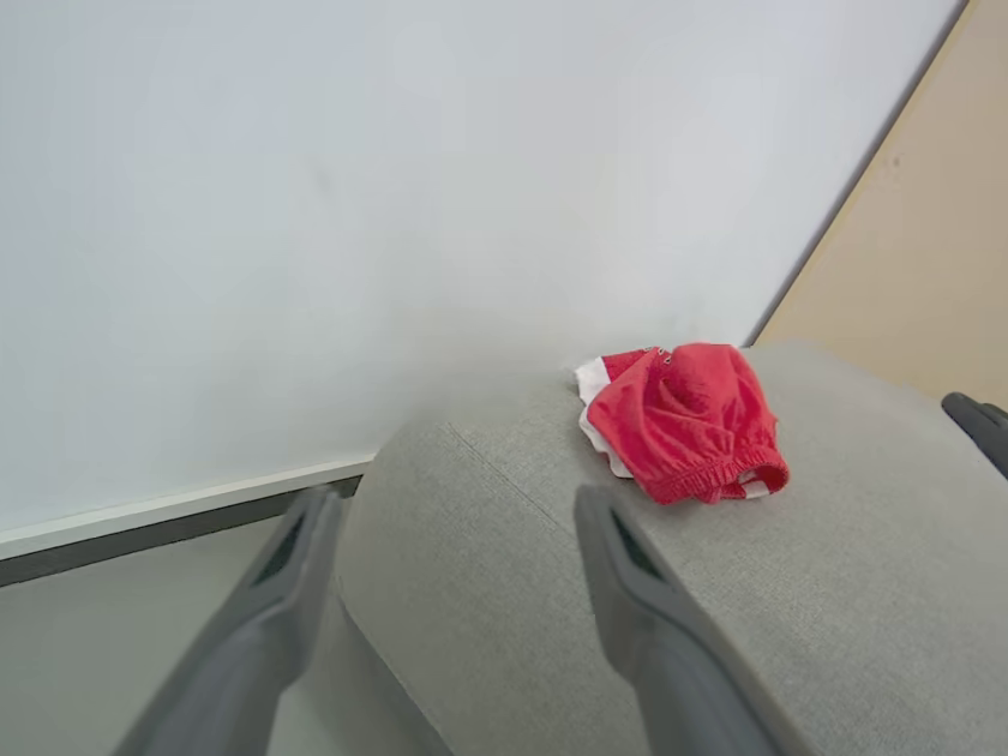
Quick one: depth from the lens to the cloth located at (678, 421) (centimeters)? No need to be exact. The depth is 41 cm.
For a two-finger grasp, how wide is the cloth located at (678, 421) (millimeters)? The cloth located at (678, 421): about 133 mm.
